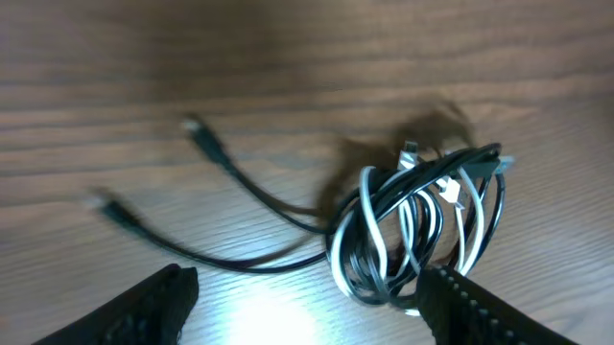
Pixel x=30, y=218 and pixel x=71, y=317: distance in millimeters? Best guess: 61 mm.
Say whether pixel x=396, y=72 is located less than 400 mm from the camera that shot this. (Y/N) Y
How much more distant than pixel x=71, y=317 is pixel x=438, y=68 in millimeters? Something like 48 mm.
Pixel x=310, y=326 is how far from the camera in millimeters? Maybe 216 mm.
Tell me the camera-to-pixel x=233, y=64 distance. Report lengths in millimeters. It's 190 mm away.
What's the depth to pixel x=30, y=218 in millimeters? Roughly 170 mm from the viewpoint.
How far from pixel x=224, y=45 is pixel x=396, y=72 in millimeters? About 117 mm.
